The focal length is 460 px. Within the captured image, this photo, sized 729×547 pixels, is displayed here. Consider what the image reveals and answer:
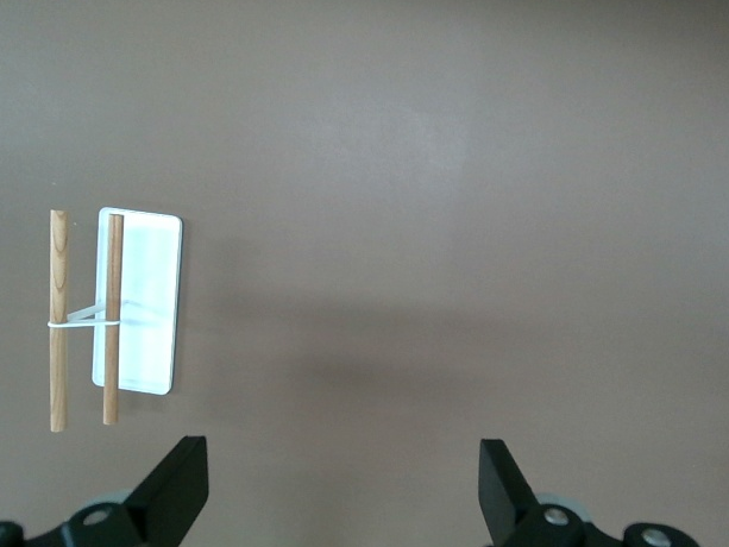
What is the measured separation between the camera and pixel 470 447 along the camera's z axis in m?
0.607

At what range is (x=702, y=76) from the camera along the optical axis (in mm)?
528

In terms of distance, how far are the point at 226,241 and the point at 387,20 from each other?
333 millimetres

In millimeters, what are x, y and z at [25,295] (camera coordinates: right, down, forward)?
(-452, 29, 620)

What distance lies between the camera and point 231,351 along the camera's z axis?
611 millimetres

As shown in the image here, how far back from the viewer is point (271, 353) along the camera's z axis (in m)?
0.608

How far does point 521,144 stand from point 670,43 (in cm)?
20.3

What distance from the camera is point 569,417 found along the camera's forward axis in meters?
0.593

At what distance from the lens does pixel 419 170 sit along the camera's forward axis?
1.852 feet

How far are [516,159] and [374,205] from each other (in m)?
0.182

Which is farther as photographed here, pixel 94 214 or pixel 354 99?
pixel 94 214

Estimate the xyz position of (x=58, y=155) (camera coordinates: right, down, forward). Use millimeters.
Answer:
(-390, -151, 592)

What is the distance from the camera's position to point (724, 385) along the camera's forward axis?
0.573 m

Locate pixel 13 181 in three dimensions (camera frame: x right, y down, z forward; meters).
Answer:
(-0.453, -0.119, 0.601)

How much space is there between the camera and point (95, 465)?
2.122 ft

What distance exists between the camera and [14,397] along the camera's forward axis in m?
0.641

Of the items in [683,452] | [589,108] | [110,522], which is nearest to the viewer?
[110,522]

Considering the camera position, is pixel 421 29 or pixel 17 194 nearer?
pixel 421 29

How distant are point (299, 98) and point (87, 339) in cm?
42.4

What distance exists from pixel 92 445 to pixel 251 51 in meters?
0.569

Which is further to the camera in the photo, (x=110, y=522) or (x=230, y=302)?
(x=230, y=302)

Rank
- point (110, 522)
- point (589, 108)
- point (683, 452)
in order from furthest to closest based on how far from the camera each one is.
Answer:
point (683, 452), point (589, 108), point (110, 522)

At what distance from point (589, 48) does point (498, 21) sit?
0.364 ft
